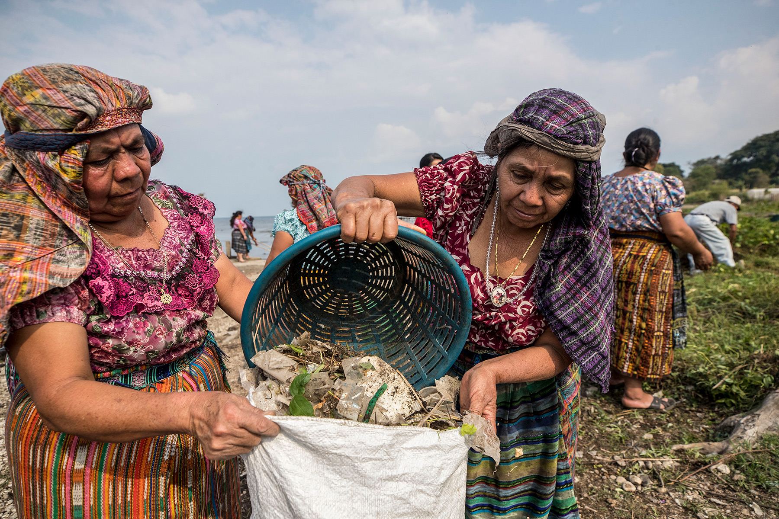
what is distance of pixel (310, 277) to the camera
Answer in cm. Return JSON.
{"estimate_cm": 110.7}
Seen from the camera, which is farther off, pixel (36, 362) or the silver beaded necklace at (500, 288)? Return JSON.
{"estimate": "silver beaded necklace at (500, 288)"}
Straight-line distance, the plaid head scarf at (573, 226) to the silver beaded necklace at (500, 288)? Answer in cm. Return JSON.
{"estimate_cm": 18.3}
